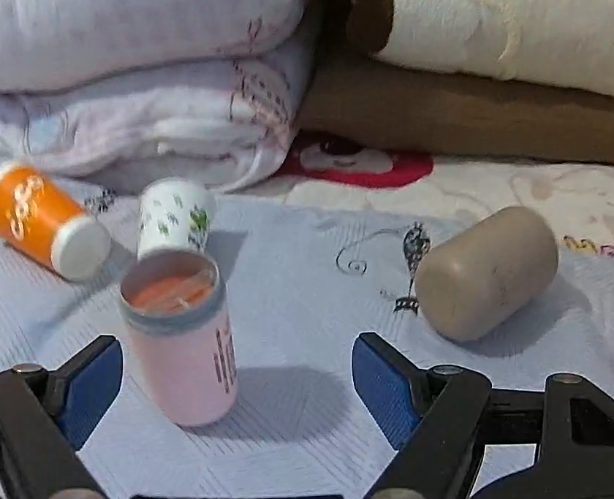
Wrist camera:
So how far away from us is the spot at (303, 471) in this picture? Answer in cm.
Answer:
32.8 centimetres
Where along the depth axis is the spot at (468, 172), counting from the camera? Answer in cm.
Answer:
63.5 centimetres
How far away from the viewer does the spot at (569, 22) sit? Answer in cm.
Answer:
52.5 centimetres
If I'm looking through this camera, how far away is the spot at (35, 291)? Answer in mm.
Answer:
457 millimetres
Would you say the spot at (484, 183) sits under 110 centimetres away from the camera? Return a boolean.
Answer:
true
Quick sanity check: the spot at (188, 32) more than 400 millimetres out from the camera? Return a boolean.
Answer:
true
